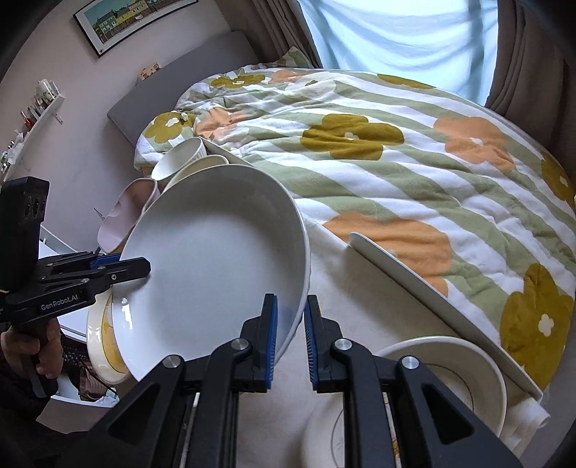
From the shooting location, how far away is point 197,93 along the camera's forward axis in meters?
0.94

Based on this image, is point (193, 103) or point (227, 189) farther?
point (193, 103)

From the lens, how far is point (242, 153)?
69.4 cm

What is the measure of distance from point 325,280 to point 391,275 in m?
0.06

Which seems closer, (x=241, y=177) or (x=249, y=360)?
(x=249, y=360)

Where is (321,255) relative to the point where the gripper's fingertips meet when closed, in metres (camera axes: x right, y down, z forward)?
(0.031, -0.026, 0.089)

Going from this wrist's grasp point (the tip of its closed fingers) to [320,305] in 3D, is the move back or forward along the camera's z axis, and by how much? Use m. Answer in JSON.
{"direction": "forward", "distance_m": 0.068}

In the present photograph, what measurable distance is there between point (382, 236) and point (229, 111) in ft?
2.96

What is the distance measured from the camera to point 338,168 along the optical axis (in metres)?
0.49

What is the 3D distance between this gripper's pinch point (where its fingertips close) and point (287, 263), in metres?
0.03

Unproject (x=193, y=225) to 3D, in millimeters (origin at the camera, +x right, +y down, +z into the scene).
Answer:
(-83, -17, 179)

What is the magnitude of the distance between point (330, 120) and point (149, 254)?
652 millimetres

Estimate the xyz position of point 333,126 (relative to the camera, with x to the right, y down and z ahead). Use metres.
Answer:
(0.138, -0.365, 0.600)

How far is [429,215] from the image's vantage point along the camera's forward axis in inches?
15.55

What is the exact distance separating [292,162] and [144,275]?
492mm

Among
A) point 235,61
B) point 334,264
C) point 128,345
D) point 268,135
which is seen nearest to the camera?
point 128,345

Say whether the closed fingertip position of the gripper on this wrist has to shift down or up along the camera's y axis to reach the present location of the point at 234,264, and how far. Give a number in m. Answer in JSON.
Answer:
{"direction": "up", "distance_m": 0.022}

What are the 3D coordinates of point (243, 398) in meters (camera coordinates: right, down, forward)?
(-0.043, 0.146, 0.170)

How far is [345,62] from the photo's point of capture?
1012 mm

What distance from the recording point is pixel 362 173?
46.9cm

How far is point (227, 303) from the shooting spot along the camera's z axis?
143mm

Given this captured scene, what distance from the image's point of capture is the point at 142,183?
333 millimetres

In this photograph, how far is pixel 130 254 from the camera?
0.17 metres

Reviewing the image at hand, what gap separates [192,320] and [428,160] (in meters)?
0.59

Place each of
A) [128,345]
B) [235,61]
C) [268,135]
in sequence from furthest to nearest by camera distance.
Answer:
[235,61] → [268,135] → [128,345]

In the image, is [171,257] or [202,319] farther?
[171,257]
